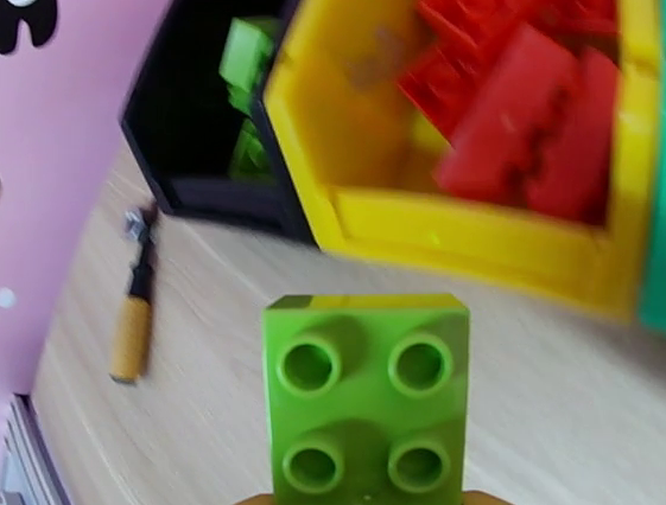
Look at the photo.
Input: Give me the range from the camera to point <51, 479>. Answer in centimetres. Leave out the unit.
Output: 39.6
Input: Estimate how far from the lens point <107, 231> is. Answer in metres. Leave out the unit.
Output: 0.377
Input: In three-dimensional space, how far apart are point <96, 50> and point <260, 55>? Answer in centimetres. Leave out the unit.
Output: 27.0
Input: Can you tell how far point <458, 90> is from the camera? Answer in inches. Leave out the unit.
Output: 7.2
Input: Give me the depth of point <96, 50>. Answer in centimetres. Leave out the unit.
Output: 39.2
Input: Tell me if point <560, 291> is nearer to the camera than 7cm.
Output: no
